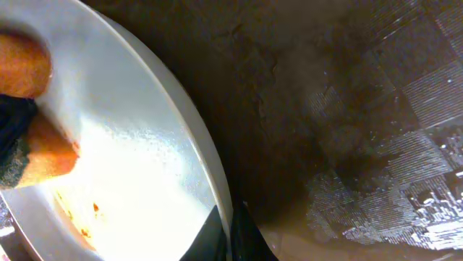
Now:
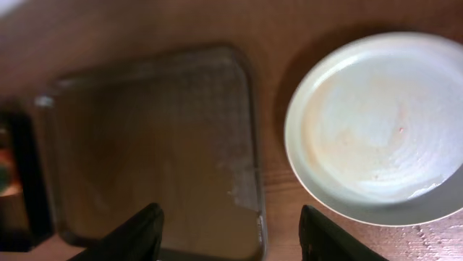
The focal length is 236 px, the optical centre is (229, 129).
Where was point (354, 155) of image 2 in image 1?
out of view
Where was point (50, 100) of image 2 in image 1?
out of view
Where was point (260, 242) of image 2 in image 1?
out of view
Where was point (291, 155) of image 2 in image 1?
out of view
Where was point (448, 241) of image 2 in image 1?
out of view
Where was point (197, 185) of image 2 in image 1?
out of view
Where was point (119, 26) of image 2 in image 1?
out of view
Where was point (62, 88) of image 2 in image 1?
out of view
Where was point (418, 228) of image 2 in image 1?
out of view
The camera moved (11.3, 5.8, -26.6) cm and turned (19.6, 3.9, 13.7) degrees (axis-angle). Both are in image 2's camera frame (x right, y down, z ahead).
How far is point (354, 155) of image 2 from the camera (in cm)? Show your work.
Same point in image 1: out of view, so can't triangulate
Depth by eye ≈ 25.5 cm
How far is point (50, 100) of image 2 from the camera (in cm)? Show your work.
Same point in image 1: out of view, so can't triangulate
Depth by eye ≈ 43.4 cm
